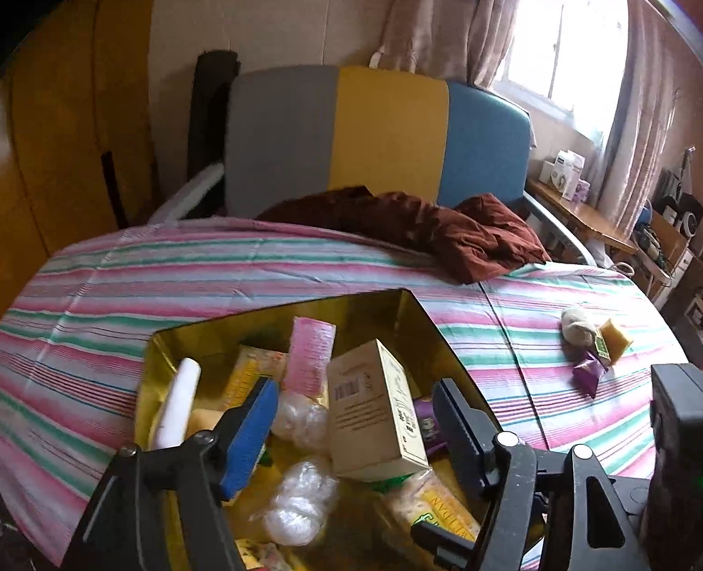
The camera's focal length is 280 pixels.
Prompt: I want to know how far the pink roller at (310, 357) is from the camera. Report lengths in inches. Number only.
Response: 8.6

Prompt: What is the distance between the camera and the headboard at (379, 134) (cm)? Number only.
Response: 82.4

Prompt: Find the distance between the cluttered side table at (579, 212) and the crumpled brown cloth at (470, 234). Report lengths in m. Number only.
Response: 0.993

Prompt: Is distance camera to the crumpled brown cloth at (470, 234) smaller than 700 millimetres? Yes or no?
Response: yes

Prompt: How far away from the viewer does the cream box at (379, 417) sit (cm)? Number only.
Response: 16.8

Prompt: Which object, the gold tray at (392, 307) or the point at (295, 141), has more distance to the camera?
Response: point at (295, 141)

